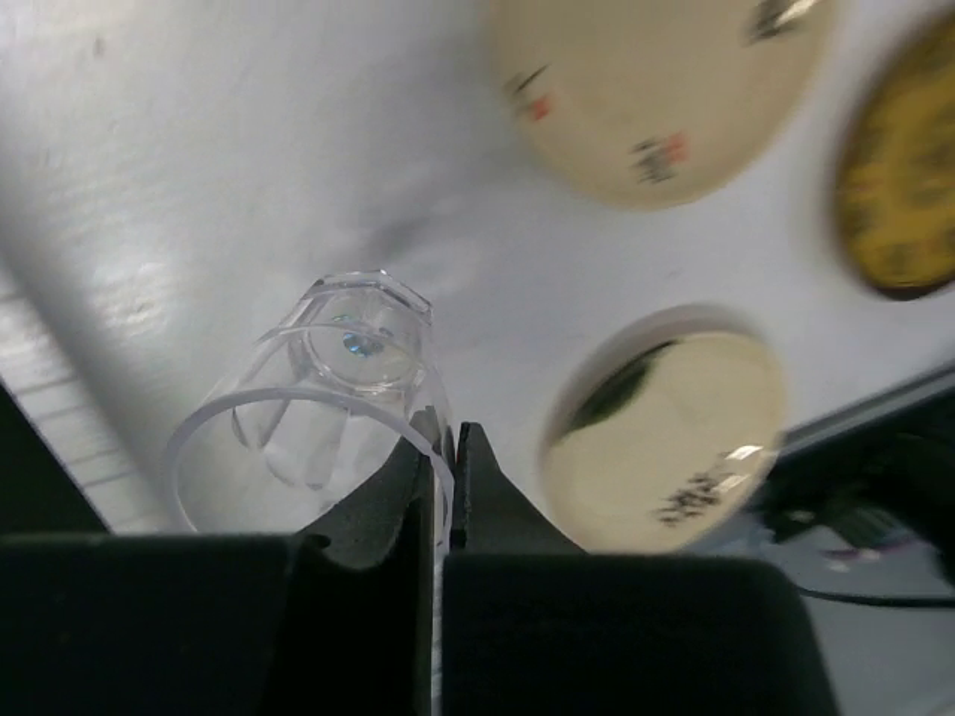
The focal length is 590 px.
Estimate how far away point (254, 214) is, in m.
0.22
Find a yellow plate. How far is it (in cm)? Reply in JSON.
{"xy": [897, 178], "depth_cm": 29.9}
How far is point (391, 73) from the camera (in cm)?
20.9
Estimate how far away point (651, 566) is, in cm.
3.3
